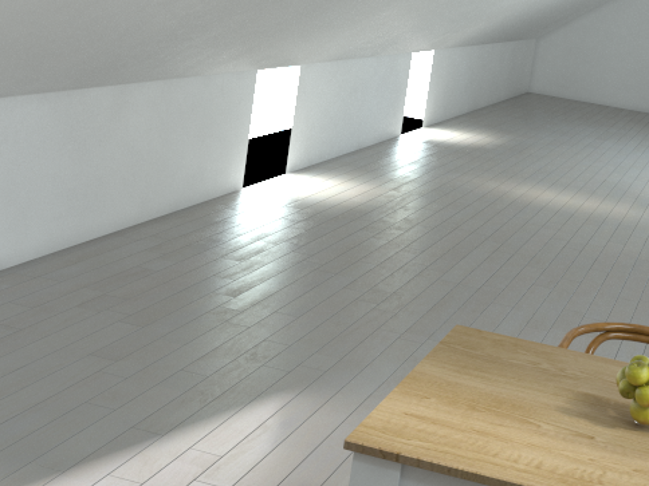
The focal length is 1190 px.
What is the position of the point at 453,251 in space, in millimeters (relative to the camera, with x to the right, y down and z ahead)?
(865, 56, 7961)

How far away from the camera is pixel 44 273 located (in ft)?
20.9

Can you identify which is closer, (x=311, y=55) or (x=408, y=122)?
(x=311, y=55)

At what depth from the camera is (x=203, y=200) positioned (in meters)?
8.45

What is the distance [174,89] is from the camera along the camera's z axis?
767 cm

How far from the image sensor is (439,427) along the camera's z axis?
9.33 ft

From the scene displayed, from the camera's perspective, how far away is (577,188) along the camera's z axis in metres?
11.0

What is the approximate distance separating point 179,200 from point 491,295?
2298 millimetres

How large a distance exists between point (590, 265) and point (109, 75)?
347 cm

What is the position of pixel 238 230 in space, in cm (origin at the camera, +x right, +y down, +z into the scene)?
(-55, -8, 776)

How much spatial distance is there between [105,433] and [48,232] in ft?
7.72

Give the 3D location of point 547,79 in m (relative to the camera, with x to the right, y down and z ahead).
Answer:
(3.69, -2.70, 19.34)

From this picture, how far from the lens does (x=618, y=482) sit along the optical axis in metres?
2.65

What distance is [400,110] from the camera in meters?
12.6

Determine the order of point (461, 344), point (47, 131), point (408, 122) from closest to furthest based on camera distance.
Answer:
point (461, 344) → point (47, 131) → point (408, 122)

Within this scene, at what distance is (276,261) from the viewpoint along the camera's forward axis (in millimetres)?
7154

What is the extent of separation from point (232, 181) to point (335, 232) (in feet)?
3.77

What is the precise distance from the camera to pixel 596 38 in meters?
18.9

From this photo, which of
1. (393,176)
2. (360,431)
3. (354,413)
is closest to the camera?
(360,431)

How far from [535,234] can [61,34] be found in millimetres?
4469

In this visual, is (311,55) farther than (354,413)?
Yes

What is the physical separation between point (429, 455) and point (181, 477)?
179 centimetres

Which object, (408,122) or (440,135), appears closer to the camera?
(440,135)
